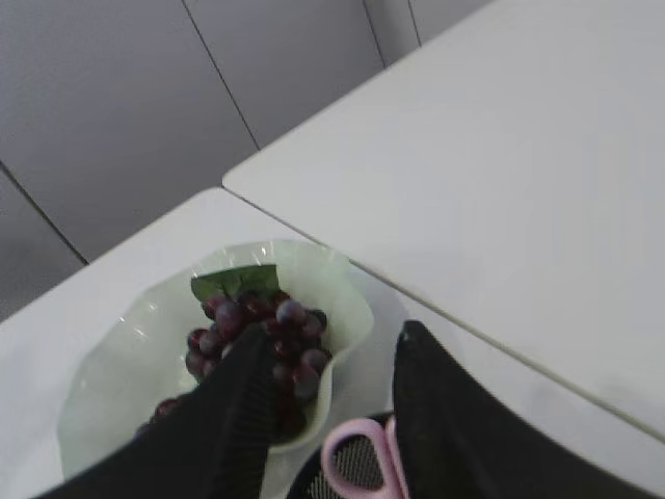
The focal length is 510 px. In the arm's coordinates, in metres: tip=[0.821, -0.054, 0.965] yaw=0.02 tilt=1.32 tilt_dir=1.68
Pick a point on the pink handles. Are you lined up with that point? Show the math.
Pink handles: at (357, 457)
Going straight down, the gripper lands at: (400, 476)
Offset right in the picture ≈ -0.017 m
Offset up in the picture ≈ 0.013 m
Picture right, in the arm's axes = (cos(yaw), sin(yaw)) = (cos(0.02), sin(0.02)) = (1.000, 0.020)
Picture up, in the arm's axes = (-sin(yaw), cos(yaw)) = (-0.020, 1.000)
Move = offset right × picture right + offset up × picture up = -0.017 × (1.000, 0.020) + 0.013 × (-0.020, 1.000) = (-0.017, 0.013) m
Target = tip + move = (0.821, -0.054) + (-0.017, 0.013) = (0.804, -0.041) m
Length of the move = √((-0.017)² + 0.013²) = 0.021 m
Lined up (within 0.02 m)? 0.021 ≥ 0.02, so no
